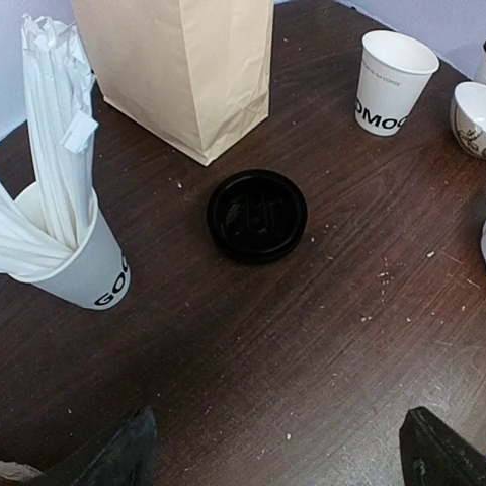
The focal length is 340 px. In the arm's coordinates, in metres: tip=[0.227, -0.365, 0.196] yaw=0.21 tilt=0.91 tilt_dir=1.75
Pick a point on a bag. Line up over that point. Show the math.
Bag: pixel (181, 65)
Going straight down, the gripper lands at: (267, 423)
Offset right in the image ~ -0.079 m
Offset up in the image ~ 0.253 m
Image right, in the arm's axes = (cos(yaw), sin(yaw)) = (cos(0.21), sin(0.21)) = (0.978, 0.208)
Image up, in the arm's axes = (-sin(yaw), cos(yaw)) = (-0.208, 0.978)
Move = offset right * image right + offset up * image up = -0.079 * (0.978, 0.208) + 0.253 * (-0.208, 0.978) = (-0.130, 0.231) m
Target = tip + move = (0.227, -0.365) + (-0.130, 0.231) = (0.097, -0.134) m
Length of the move = sqrt((-0.130)**2 + 0.231**2) = 0.265 m
Lined up already (within 0.02 m)? 0.265 >= 0.02, so no
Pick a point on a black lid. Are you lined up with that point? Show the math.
Black lid: pixel (256, 208)
Going straight down, the gripper lands at: (267, 423)
Offset right in the image ~ -0.013 m
Offset up in the image ~ 0.191 m
Image right, in the arm's axes = (cos(yaw), sin(yaw)) = (cos(0.21), sin(0.21)) = (0.978, 0.208)
Image up, in the arm's axes = (-sin(yaw), cos(yaw)) = (-0.208, 0.978)
Move = offset right * image right + offset up * image up = -0.013 * (0.978, 0.208) + 0.191 * (-0.208, 0.978) = (-0.052, 0.184) m
Target = tip + move = (0.227, -0.365) + (-0.052, 0.184) = (0.175, -0.181) m
Length of the move = sqrt((-0.052)**2 + 0.184**2) = 0.191 m
Lined up (within 0.02 m)? 0.191 >= 0.02, so no
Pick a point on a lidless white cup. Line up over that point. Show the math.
Lidless white cup: pixel (389, 96)
Going straight down, the gripper lands at: (267, 423)
Offset right in the image ~ 0.125 m
Offset up in the image ~ 0.312 m
Image right, in the arm's axes = (cos(yaw), sin(yaw)) = (cos(0.21), sin(0.21)) = (0.978, 0.208)
Image up, in the arm's axes = (-sin(yaw), cos(yaw)) = (-0.208, 0.978)
Move = offset right * image right + offset up * image up = 0.125 * (0.978, 0.208) + 0.312 * (-0.208, 0.978) = (0.057, 0.331) m
Target = tip + move = (0.227, -0.365) + (0.057, 0.331) = (0.284, -0.034) m
Length of the move = sqrt(0.057**2 + 0.331**2) = 0.336 m
Lined up already (within 0.02 m)? 0.336 >= 0.02, so no
